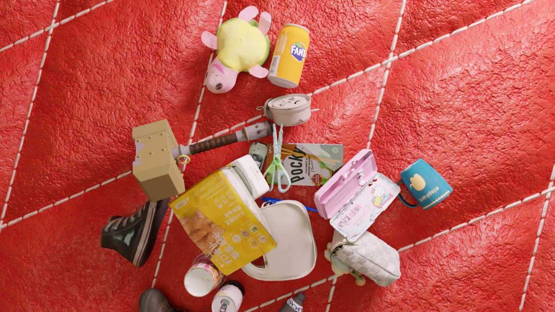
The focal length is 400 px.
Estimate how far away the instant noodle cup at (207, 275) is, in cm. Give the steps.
Endpoints: (186, 291), (214, 265)
Real size ~ 9.3 cm
Size in the image = sqrt((214 - 186)**2 + (291 - 265)**2) = 38 px
Depth = focal length * real size / size in the image = 400 * 9.3 / 38 = 97.9 cm
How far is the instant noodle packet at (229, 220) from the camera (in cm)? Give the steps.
Endpoints: (198, 182), (248, 263)
Real size ~ 22.2 cm
Size in the image = sqrt((248 - 198)**2 + (263 - 182)**2) = 95 px
Depth = focal length * real size / size in the image = 400 * 22.2 / 95 = 93.5 cm
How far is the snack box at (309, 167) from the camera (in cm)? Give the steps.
Endpoints: (266, 161), (343, 163)
Real size ~ 19.0 cm
Size in the image = sqrt((343 - 266)**2 + (163 - 161)**2) = 77 px
Depth = focal length * real size / size in the image = 400 * 19.0 / 77 = 98.7 cm
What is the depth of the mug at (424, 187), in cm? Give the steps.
Endpoints: (404, 169), (435, 204)
Real size ~ 11.4 cm
Size in the image = sqrt((435 - 404)**2 + (204 - 169)**2) = 47 px
Depth = focal length * real size / size in the image = 400 * 11.4 / 47 = 97.0 cm
